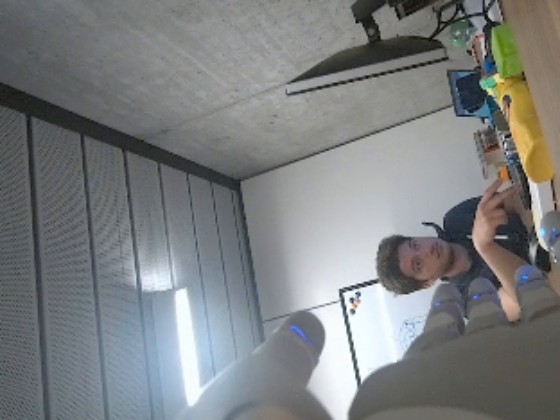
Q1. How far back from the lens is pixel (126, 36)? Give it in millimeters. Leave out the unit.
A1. 1536

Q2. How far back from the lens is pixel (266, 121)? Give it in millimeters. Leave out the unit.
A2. 2150

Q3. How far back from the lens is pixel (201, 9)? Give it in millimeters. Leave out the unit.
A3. 1438

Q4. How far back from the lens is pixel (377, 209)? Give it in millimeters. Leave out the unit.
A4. 2322

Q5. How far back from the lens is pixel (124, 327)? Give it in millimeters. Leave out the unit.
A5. 1804

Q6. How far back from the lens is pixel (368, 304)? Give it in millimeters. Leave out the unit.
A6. 1964

